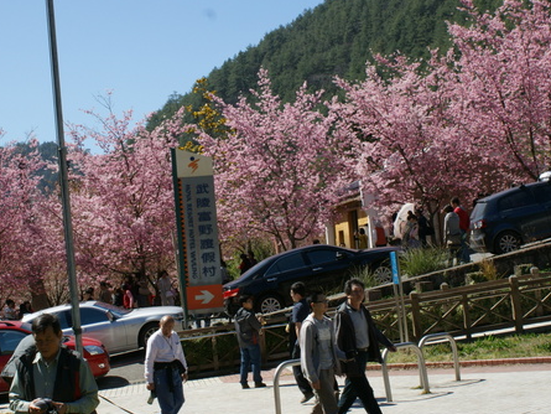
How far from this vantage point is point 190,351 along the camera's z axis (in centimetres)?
1992

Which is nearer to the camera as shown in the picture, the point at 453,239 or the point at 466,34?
the point at 453,239

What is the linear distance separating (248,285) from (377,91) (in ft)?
46.9

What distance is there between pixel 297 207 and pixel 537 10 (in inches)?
455

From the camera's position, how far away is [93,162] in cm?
3577

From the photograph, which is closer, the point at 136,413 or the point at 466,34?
the point at 136,413

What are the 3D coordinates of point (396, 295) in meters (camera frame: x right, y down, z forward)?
(2.35, 1.71, 18.13)

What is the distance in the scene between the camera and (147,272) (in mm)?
37005

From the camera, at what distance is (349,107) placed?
35.0m

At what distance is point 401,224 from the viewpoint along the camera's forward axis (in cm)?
3030

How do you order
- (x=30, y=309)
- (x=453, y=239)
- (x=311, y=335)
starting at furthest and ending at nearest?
1. (x=30, y=309)
2. (x=453, y=239)
3. (x=311, y=335)

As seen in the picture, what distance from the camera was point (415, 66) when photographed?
3646 centimetres

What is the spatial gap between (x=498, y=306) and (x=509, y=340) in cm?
122

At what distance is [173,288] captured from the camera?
3425cm

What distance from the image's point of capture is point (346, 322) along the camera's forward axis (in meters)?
10.3

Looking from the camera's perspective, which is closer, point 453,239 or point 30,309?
point 453,239

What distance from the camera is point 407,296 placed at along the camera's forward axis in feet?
64.6

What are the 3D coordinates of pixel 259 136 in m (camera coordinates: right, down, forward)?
(-0.61, -2.63, 35.06)

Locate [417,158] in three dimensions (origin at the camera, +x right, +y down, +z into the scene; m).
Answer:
(4.95, -1.70, 32.52)

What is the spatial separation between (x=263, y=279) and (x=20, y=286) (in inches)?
592

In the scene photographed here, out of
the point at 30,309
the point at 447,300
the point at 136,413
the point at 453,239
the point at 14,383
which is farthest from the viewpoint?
the point at 30,309

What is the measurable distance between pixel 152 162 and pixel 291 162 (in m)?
5.30

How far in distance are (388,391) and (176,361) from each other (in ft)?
9.85
